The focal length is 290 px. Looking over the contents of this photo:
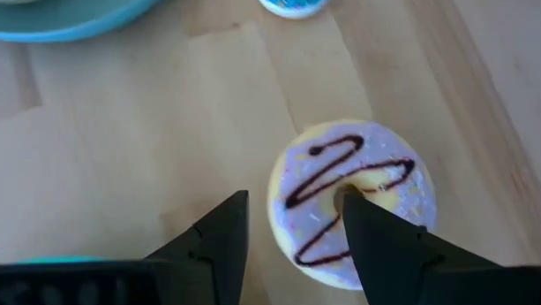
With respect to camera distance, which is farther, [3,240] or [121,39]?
[121,39]

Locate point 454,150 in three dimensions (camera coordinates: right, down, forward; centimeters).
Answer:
(12.5, -0.1, 19.1)

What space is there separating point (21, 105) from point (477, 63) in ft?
1.039

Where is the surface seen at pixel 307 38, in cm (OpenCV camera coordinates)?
(2.7, -8.2, 20.6)

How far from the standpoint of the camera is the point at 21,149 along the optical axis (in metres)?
0.179

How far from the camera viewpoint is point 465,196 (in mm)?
182

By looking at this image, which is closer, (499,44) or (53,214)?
(53,214)

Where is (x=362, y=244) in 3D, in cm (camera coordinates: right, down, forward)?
(2.9, 2.9, 8.8)

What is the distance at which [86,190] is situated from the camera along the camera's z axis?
17.4cm

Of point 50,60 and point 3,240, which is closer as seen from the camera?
point 3,240

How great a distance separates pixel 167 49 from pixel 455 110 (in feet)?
0.673

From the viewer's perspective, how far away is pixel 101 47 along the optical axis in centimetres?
19.8

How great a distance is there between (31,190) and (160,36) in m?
0.128

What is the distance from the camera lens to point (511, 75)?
8.03 inches

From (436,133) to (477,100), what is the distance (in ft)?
0.142

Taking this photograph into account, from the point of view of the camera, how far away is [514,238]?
0.180m

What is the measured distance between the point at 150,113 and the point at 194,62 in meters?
0.046

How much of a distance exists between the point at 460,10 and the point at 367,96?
0.346 ft

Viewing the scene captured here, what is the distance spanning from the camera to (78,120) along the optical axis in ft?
0.598

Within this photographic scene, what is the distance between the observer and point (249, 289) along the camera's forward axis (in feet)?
0.553

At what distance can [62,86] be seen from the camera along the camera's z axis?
191 mm
